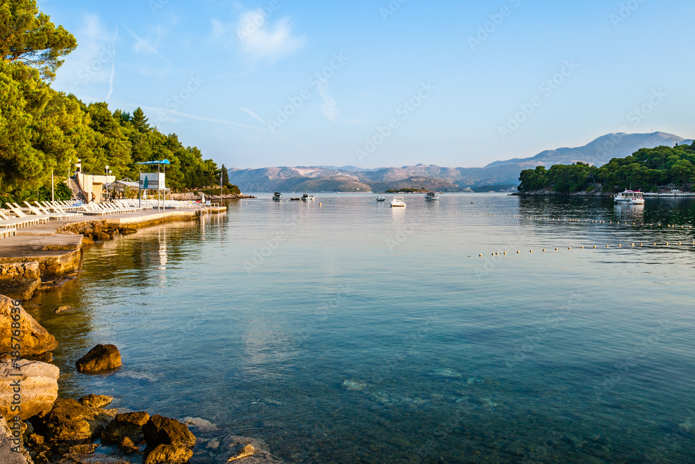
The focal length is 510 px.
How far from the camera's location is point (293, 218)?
6469 centimetres

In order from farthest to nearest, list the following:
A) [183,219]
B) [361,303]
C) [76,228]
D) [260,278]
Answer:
[183,219] > [76,228] > [260,278] > [361,303]

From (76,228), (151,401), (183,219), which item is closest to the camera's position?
(151,401)

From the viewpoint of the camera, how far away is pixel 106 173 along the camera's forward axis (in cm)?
6862

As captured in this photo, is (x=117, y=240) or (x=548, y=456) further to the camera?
(x=117, y=240)

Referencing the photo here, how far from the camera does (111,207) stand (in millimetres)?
50094

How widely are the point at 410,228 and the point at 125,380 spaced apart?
40.3m

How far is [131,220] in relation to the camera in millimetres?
42625

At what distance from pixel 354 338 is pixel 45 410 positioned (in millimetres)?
6482

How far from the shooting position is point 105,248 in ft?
94.6

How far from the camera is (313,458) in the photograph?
6.91 m

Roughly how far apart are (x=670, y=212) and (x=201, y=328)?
7922 cm

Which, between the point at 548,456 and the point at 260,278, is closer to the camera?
the point at 548,456

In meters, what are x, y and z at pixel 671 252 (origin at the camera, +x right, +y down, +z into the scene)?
(18.23, 1.18, 28.62)

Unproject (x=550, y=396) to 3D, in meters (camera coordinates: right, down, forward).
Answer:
(3.53, 2.86, 8.82)

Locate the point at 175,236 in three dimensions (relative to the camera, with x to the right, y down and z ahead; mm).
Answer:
(-12553, 355, 37062)

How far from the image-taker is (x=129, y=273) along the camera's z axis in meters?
21.0

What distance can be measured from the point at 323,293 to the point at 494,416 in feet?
31.7

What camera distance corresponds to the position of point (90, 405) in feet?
26.6

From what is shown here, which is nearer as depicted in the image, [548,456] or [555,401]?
[548,456]

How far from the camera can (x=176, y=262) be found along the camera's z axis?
24453 millimetres

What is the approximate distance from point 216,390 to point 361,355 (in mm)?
3222

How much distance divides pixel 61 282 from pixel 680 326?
1907 centimetres
